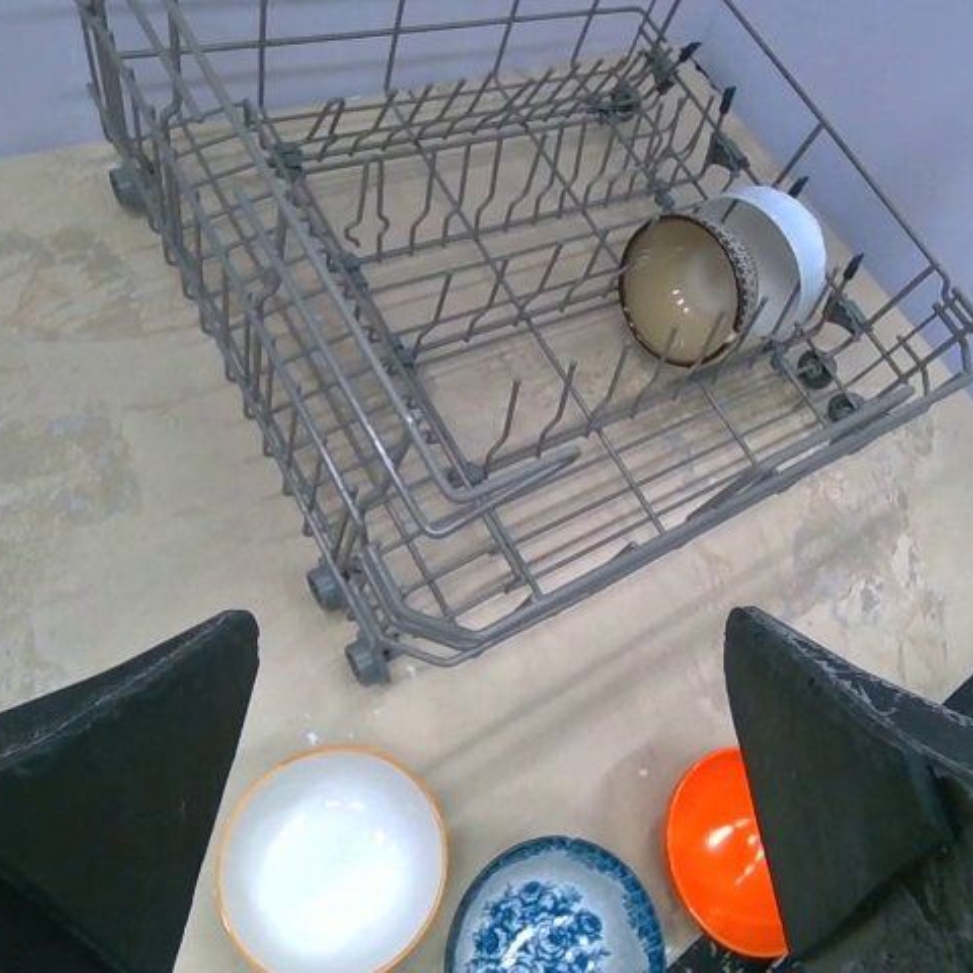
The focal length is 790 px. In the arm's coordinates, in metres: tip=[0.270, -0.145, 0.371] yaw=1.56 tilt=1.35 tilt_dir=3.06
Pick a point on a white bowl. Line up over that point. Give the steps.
White bowl: pixel (331, 856)
Going straight down, the gripper lands at: (337, 827)
Error right in the image ≈ -0.002 m
Error up in the image ≈ -0.014 m
Image right, in the arm's axes = (cos(yaw), sin(yaw)) = (cos(1.56), sin(1.56)) = (0.011, 1.000)
Image up, in the arm's axes = (-sin(yaw), cos(yaw)) = (-1.000, 0.011)
Move = error right · image right + error up · image up = -0.002 · (0.011, 1.000) + (-0.014) · (-1.000, 0.011) = (0.014, -0.002) m
Target = tip + move = (0.270, -0.145) + (0.014, -0.002) = (0.284, -0.147) m
Distance to move = √(0.014² + (-0.002)²) = 0.014 m
Lined up to begin with (within 0.02 m)? 0.014 < 0.02, so yes
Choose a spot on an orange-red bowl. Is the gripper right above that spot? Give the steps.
Orange-red bowl: pixel (718, 870)
Going straight down, the gripper lands at: (337, 827)
Error right in the image ≈ 0.228 m
Error up in the image ≈ -0.020 m
Image right, in the arm's axes = (cos(yaw), sin(yaw)) = (cos(1.56), sin(1.56)) = (0.011, 1.000)
Image up, in the arm's axes = (-sin(yaw), cos(yaw)) = (-1.000, 0.011)
Move = error right · image right + error up · image up = 0.228 · (0.011, 1.000) + (-0.020) · (-1.000, 0.011) = (0.023, 0.228) m
Target = tip + move = (0.270, -0.145) + (0.023, 0.228) = (0.293, 0.083) m
Distance to move = √(0.023² + 0.228²) = 0.229 m
Lined up (within 0.02 m)? 0.229 ≥ 0.02, so no
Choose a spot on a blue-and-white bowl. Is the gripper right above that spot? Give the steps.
Blue-and-white bowl: pixel (556, 907)
Going straight down, the gripper lands at: (337, 827)
Error right in the image ≈ 0.127 m
Error up in the image ≈ -0.039 m
Image right, in the arm's axes = (cos(yaw), sin(yaw)) = (cos(1.56), sin(1.56)) = (0.011, 1.000)
Image up, in the arm's axes = (-sin(yaw), cos(yaw)) = (-1.000, 0.011)
Move = error right · image right + error up · image up = 0.127 · (0.011, 1.000) + (-0.039) · (-1.000, 0.011) = (0.040, 0.127) m
Target = tip + move = (0.270, -0.145) + (0.040, 0.127) = (0.310, -0.018) m
Distance to move = √(0.040² + 0.127²) = 0.133 m
Lined up (within 0.02 m)? 0.133 ≥ 0.02, so no
